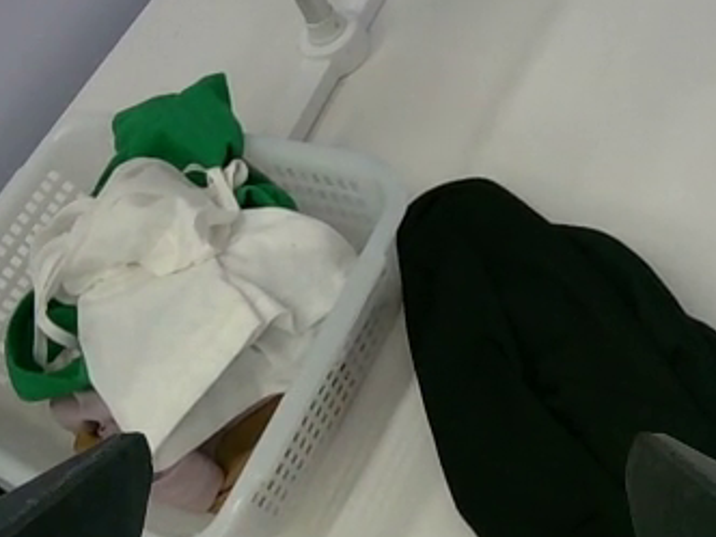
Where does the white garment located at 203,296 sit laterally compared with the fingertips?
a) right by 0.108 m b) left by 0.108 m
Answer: b) left by 0.108 m
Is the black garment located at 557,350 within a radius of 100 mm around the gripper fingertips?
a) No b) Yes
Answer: a) No
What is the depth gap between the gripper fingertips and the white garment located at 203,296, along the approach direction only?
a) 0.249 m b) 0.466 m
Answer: a) 0.249 m
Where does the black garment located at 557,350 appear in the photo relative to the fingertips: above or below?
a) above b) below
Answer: a) above
